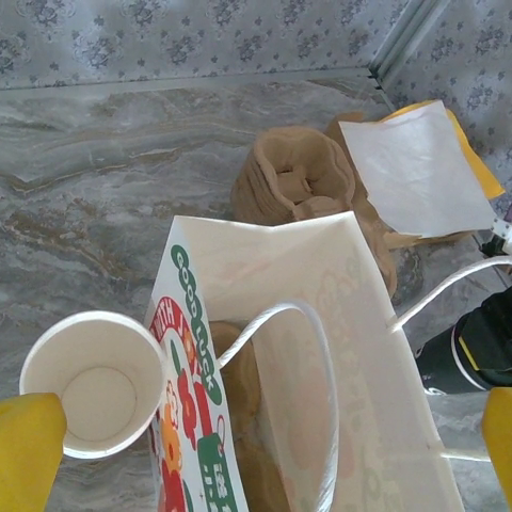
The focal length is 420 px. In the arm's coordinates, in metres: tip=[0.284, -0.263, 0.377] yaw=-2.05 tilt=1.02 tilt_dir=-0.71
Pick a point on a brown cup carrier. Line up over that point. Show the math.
Brown cup carrier: at (297, 176)
Where the gripper would land: (140, 479)
Gap right in the image ≈ 0.124 m
Gap up in the image ≈ 0.309 m
Image right, in the arm's axes = (cos(yaw), sin(yaw)) = (cos(-2.05), sin(-2.05)) = (-0.461, -0.887)
Image up, in the arm's axes = (-sin(yaw), cos(yaw)) = (0.887, -0.461)
Move = gap right × image right + gap up × image up = 0.124 × (-0.461, -0.887) + 0.309 × (0.887, -0.461) = (0.217, -0.252) m
New position = tip + move = (0.284, -0.263) + (0.217, -0.252) = (0.501, -0.515) m
Length of the move = √(0.217² + (-0.252)²) = 0.333 m
Lined up before the move (within 0.02 m)? 0.333 ≥ 0.02, so no
